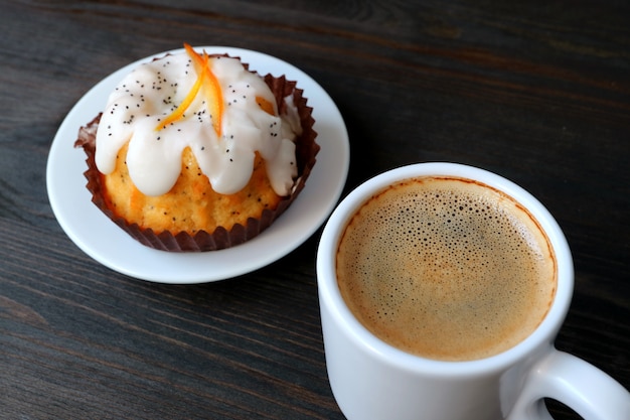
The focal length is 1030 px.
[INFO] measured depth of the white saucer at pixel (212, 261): 423 mm
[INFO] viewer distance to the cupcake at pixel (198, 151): 410 mm
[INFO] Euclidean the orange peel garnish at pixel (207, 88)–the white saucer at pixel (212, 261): 72 mm
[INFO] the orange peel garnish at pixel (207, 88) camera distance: 428 mm
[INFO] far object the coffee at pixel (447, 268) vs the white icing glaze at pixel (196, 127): the white icing glaze
